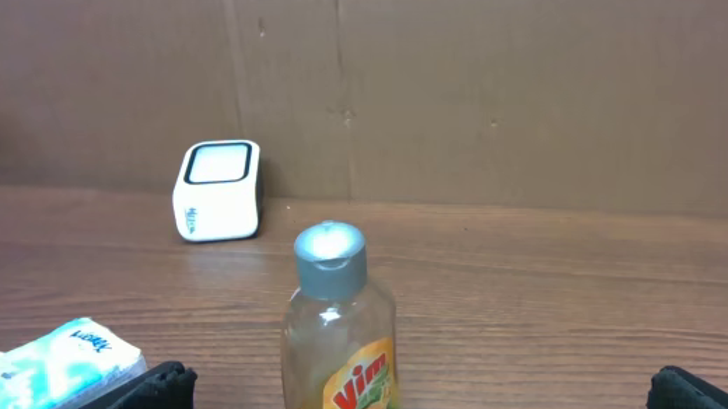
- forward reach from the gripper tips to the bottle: 8.9 cm
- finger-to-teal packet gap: 19.4 cm
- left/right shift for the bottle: left 4.3 cm
